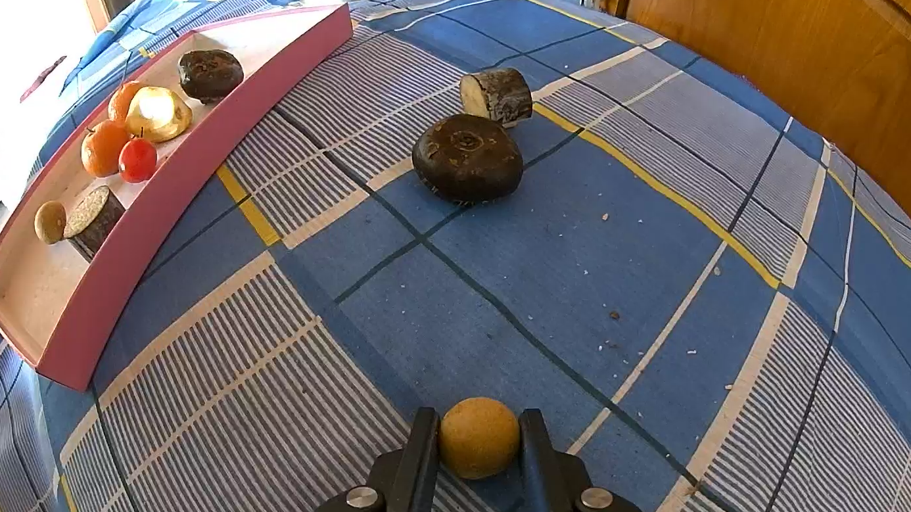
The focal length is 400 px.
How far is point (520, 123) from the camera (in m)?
0.198
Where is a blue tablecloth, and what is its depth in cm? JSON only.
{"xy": [618, 248], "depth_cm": 16.1}
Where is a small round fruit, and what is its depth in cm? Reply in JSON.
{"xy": [478, 438], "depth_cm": 10.6}
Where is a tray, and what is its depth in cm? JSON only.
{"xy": [158, 222], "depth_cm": 14.1}
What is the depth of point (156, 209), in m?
0.136
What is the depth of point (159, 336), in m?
0.127
